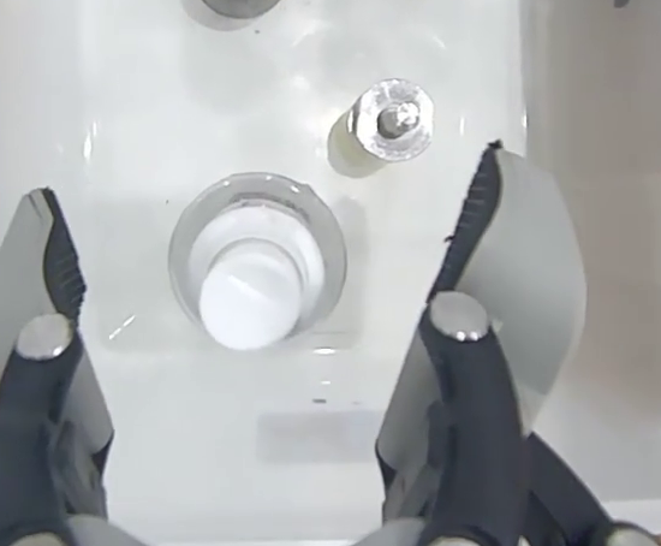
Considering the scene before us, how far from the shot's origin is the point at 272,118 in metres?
0.210

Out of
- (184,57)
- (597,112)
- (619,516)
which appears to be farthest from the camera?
(184,57)

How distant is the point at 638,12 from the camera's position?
15.7 centimetres

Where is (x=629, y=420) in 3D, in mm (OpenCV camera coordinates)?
(86, 42, 180)

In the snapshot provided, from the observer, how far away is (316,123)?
0.696 ft

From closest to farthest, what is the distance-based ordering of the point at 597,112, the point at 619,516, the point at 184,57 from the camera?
the point at 619,516 < the point at 597,112 < the point at 184,57

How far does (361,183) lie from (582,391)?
0.104m

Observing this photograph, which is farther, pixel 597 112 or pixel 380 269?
pixel 380 269

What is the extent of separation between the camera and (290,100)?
21.0 centimetres

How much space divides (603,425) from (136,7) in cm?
21.3

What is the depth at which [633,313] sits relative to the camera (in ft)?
0.582

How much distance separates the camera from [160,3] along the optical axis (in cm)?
19.9

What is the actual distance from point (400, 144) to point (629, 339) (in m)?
0.089

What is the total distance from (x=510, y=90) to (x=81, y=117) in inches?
6.44

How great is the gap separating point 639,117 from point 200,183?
5.75 inches

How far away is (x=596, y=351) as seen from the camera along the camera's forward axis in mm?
198

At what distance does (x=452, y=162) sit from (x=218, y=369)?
119 millimetres

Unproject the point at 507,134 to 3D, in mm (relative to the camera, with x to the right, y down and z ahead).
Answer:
(67, -53, 219)

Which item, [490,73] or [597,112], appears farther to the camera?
[490,73]

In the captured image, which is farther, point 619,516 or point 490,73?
point 490,73

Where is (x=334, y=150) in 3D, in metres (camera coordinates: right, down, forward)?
(0.001, -0.046, 0.214)

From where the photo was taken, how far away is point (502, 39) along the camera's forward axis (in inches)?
8.39

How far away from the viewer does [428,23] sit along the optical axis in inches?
8.26
